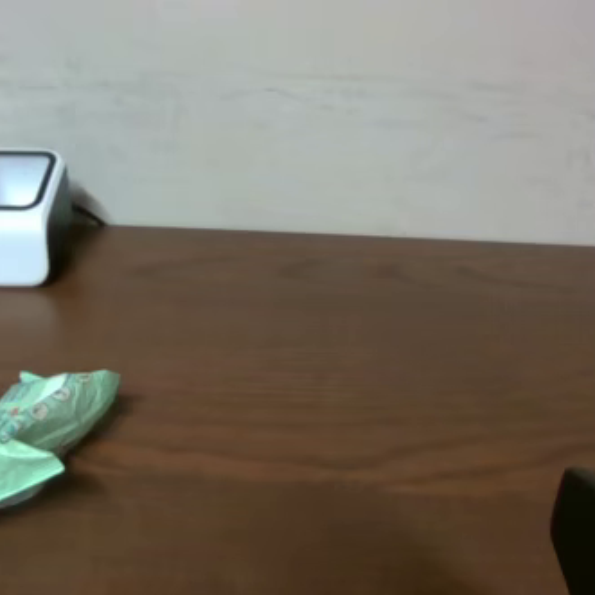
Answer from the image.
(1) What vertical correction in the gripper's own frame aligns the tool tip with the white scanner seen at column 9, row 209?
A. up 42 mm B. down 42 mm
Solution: B. down 42 mm
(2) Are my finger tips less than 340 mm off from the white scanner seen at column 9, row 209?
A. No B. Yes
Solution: A. No
